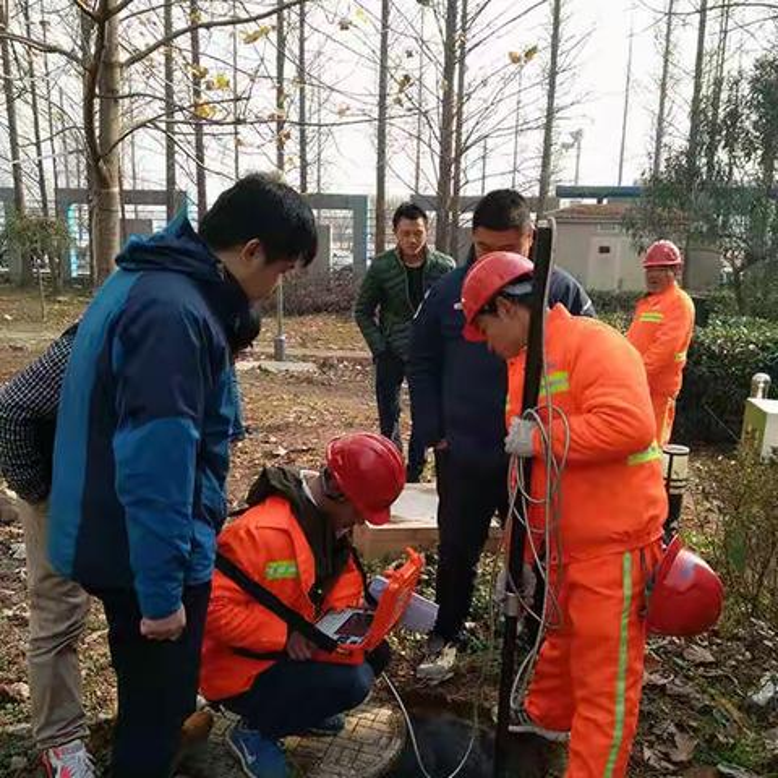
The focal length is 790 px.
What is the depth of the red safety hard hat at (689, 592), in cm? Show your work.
Edge pixels: (676, 536), (676, 636)
True size ≈ 28.4 cm
Size in pixels = 636 - 536 = 100 px
Distance from the camera = focal length * true size / size in pixels = 790 * 28.4 / 100 = 224.4 cm
